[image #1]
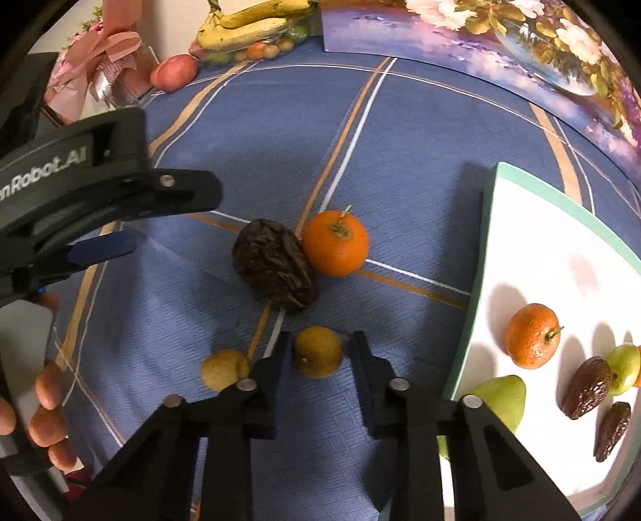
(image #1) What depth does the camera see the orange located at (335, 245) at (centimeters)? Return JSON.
{"answer_cm": 11.5}

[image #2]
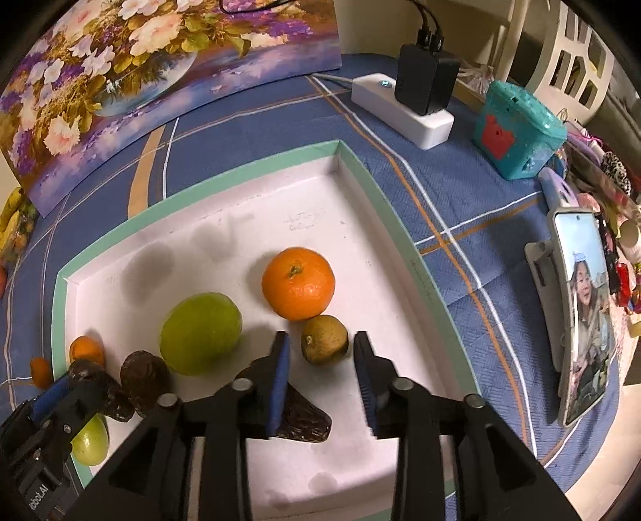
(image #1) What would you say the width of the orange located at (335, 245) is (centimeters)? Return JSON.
{"answer_cm": 3.3}

